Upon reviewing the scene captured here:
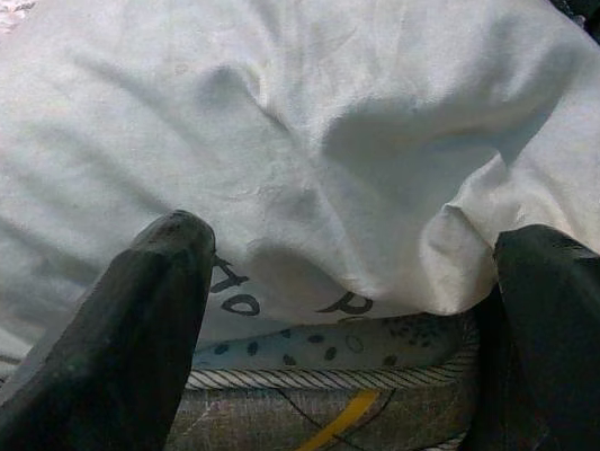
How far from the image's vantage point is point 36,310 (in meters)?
0.204

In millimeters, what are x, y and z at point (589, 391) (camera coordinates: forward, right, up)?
(68, 44, -25)

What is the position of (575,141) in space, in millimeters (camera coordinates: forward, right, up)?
(148, 92, 28)

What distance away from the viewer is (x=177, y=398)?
0.083 m

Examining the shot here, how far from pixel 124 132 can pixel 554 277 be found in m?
0.153

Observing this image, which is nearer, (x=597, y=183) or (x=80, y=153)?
(x=597, y=183)

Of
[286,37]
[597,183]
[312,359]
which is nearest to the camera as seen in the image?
[597,183]

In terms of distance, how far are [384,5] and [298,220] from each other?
8.6 centimetres

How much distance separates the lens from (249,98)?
16.4 centimetres

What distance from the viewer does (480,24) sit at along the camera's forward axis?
0.502 feet

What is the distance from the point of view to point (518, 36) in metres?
0.150

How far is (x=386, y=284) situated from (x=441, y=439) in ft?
0.519

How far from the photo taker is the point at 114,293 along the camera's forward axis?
0.223 ft

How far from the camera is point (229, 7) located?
18.5 centimetres

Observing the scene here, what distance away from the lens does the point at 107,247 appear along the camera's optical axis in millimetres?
183

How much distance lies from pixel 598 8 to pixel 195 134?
18.1 centimetres

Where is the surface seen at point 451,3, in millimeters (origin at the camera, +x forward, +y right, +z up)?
(160, 54, 79)

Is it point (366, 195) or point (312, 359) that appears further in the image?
point (312, 359)

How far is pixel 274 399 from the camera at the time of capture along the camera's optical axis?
9.62 inches

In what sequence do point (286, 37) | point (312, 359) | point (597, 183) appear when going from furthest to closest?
1. point (312, 359)
2. point (286, 37)
3. point (597, 183)

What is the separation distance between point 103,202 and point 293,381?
134 millimetres

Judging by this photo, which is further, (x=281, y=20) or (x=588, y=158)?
(x=281, y=20)
